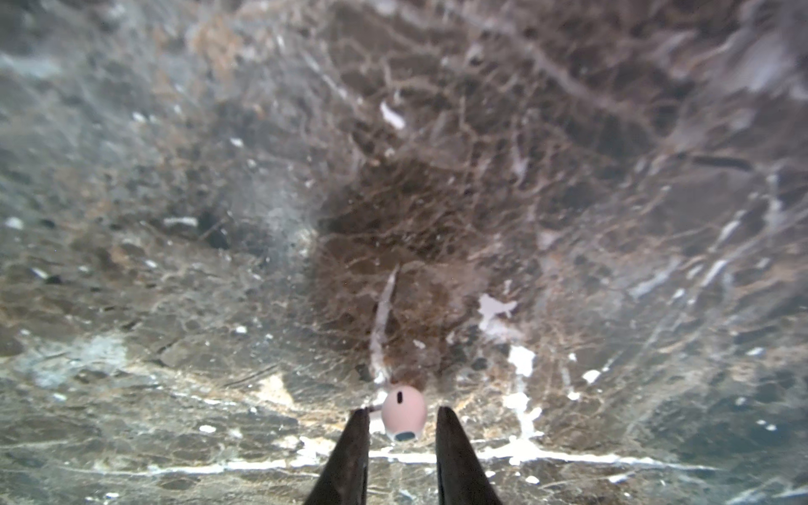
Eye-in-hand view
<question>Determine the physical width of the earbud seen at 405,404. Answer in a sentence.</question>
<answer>That'd be about 14 millimeters.</answer>
